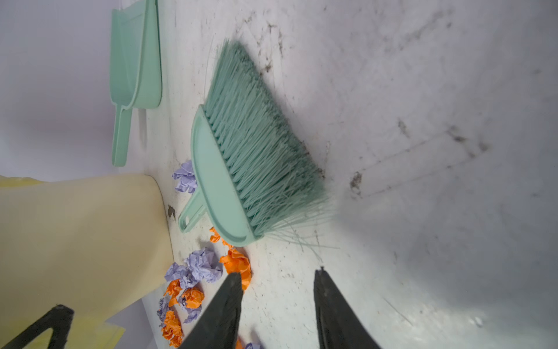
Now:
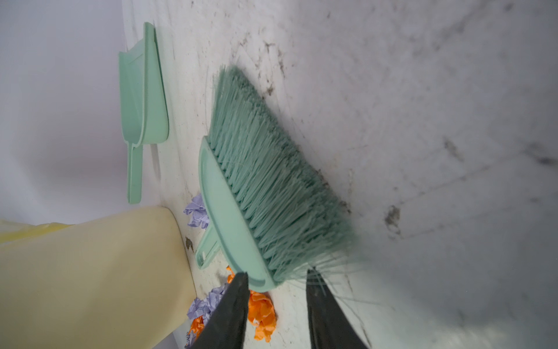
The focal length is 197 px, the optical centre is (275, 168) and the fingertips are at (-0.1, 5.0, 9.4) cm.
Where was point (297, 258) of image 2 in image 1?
[277, 212]
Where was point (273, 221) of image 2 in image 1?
[258, 183]
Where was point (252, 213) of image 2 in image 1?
[240, 177]
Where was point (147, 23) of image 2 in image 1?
out of view
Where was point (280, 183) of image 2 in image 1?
[269, 149]
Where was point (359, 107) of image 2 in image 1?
[340, 90]
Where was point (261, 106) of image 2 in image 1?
[258, 80]
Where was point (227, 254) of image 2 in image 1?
[211, 216]
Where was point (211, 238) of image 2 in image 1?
[197, 202]
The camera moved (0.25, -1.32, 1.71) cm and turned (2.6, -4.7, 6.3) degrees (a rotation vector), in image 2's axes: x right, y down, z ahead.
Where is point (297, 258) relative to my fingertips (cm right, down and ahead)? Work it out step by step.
In image 1: (277, 212)
Lens distortion: small, but non-square pixels can throw off triangulation
Depth ≈ 10.8 cm
Right of the camera ≈ 1.2 cm
Down from the camera ≈ 4.6 cm
From the fingertips = (right, down, depth) − fingertips = (1.2, 4.6, 10.8) − (-0.1, 5.0, 9.4) = (1.3, -0.4, 1.4) cm
Would the fingertips close on that exact spot? maybe
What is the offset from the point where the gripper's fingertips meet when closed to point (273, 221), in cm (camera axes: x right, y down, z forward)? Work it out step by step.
In image 1: (258, 183)
Lens distortion: small
With the camera's turn undone = (258, 183) rotated by (-2.6, 4.7, -6.3) degrees = (276, 193)
Disparity in y = 193 − 221 = -28 px
Pixels from centre = 193 − 168 = 25 px
Depth = (focal length × move down − pixels from centre × move ahead) ÷ disparity = (197 × (-1.32) − 25 × 1.71) ÷ (-28) = (-260.04 − 42.75) ÷ (-28) = -302.79 ÷ (-28) = 10.8 cm
Right of the camera ≈ -0.1 cm
Down from the camera ≈ 2.7 cm
From the fingertips = (right, down, depth) − fingertips = (-0.1, 2.7, 10.8) − (-0.1, 5.0, 9.4) = (0.0, -2.3, 1.4) cm
Would the fingertips close on that exact spot? no
